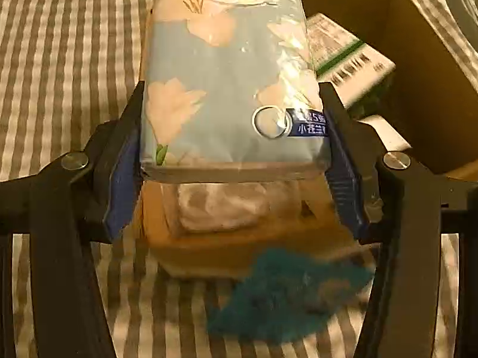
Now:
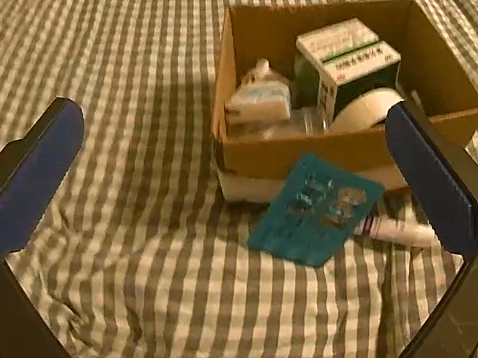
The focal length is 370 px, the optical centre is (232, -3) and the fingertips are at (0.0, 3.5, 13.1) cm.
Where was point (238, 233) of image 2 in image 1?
[193, 312]
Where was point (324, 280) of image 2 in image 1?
[305, 356]
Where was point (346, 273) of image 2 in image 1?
[331, 346]
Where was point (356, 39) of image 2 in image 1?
[330, 44]
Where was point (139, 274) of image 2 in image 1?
out of view
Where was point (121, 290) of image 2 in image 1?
out of view
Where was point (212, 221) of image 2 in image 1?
[158, 297]
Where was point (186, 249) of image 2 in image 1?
[133, 338]
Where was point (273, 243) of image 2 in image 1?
[239, 329]
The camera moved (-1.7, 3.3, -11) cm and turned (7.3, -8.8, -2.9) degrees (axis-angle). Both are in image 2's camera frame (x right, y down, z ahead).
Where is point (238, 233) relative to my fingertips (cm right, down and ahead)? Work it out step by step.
In image 1: (193, 312)
Lens distortion: too large to triangulate
Depth by eye ~ 26.0 cm
Right of the camera ~ 0.5 cm
Down from the camera ~ 19.5 cm
Offset = (right, down, depth) - fingertips = (0.5, 19.5, 26.0) - (0.0, 3.5, 13.1) = (0.5, 16.0, 12.9) cm
Between the fingers? no
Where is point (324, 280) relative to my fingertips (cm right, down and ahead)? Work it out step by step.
In image 1: (305, 356)
Lens distortion: too large to triangulate
Depth by eye ~ 22.4 cm
Right of the camera ~ 7.3 cm
Down from the camera ~ 22.6 cm
Offset = (right, down, depth) - fingertips = (7.3, 22.6, 22.4) - (0.0, 3.5, 13.1) = (7.3, 19.1, 9.3) cm
Between the fingers? no
